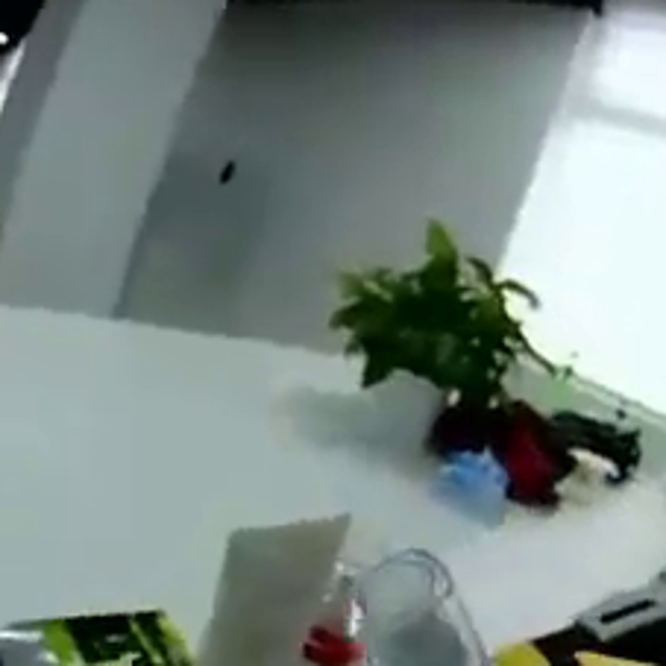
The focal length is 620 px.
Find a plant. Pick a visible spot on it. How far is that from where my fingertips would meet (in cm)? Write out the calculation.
Where the fingertips would meet: pixel (320, 644), depth: about 12.4 cm
Plant: pixel (438, 324), depth: about 101.8 cm
Ahead = object depth - fingertip depth = 101.8 - 12.4 = 89.4 cm
Right of the fingertips: about 17.8 cm
Down from the fingertips: about -18.3 cm
Total distance = sqrt(ahead^2 + right^2 + down^2) = sqrt(89.4^2 + 17.8^2 + (-18.3)^2) = 93.0 cm
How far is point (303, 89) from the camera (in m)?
2.87
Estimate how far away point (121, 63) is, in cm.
230.4
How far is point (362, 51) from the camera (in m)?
2.69
